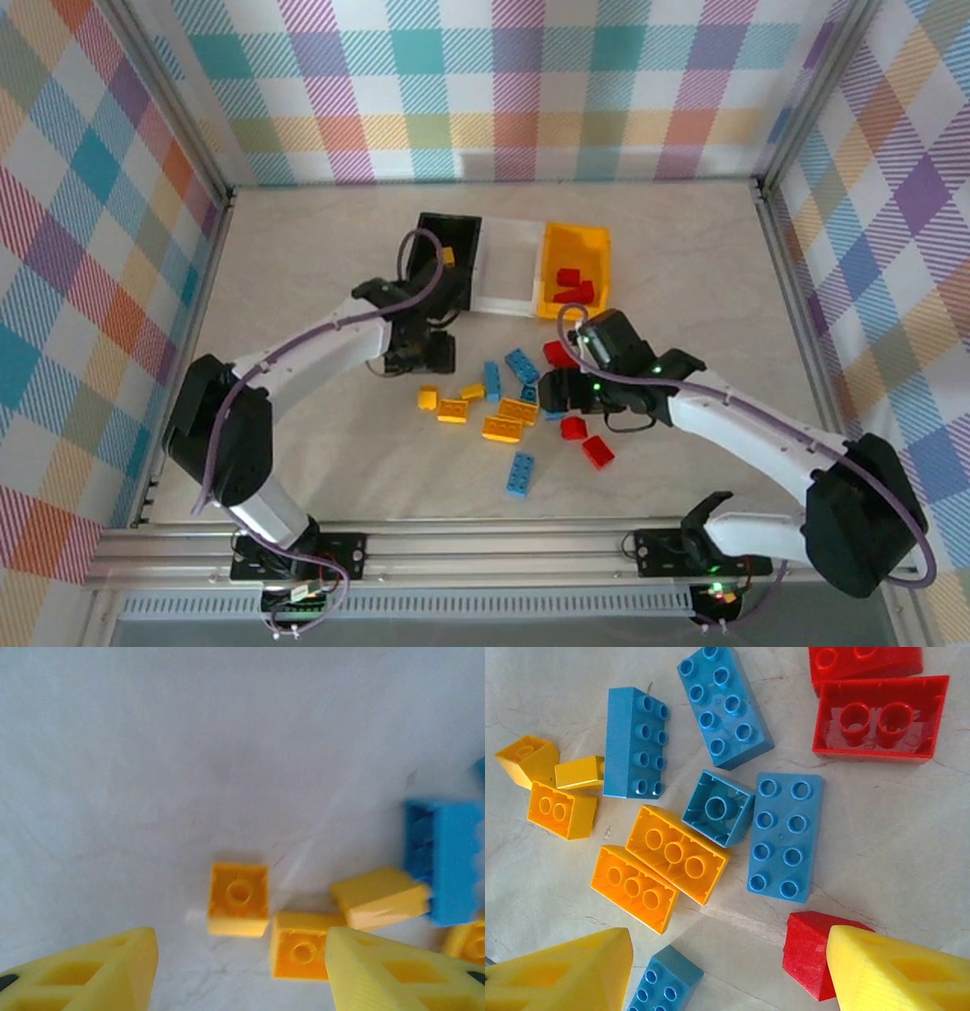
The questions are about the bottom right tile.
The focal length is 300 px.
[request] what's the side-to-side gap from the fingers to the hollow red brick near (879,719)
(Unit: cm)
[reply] right by 6.4 centimetres
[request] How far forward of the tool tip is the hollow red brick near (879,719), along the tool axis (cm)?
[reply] 6.6 centimetres
